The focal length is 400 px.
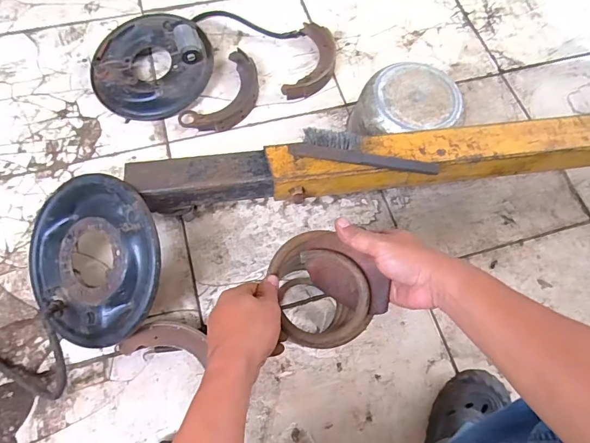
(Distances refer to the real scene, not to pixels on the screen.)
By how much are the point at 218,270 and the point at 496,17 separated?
932mm

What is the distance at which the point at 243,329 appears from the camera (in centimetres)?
34.2

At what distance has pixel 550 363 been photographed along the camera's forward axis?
29.1 centimetres

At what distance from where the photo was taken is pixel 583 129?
69.6cm

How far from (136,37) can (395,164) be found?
65.5 centimetres

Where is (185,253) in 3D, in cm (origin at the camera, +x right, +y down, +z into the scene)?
(-20.7, 6.0, 75.5)

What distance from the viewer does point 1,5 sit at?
0.958 metres

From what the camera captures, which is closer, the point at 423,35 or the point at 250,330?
the point at 250,330

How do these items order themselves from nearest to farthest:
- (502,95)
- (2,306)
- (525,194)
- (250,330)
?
(250,330) < (2,306) < (525,194) < (502,95)

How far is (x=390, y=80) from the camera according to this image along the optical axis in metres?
0.773

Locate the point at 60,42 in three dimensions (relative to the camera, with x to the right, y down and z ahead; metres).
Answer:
(-0.544, -0.414, 0.929)

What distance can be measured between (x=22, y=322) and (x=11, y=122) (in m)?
0.433

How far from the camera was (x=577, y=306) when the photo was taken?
0.736 metres

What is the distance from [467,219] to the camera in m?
0.801

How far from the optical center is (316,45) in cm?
94.8

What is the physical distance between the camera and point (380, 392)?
674 mm

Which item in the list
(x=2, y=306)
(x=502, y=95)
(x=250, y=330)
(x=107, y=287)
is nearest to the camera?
(x=250, y=330)

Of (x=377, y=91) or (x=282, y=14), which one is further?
(x=282, y=14)

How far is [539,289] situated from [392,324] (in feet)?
0.960

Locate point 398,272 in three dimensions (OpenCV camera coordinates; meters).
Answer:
(0.102, 0.050, 0.394)

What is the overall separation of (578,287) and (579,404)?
594 mm

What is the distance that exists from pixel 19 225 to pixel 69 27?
50.0 centimetres
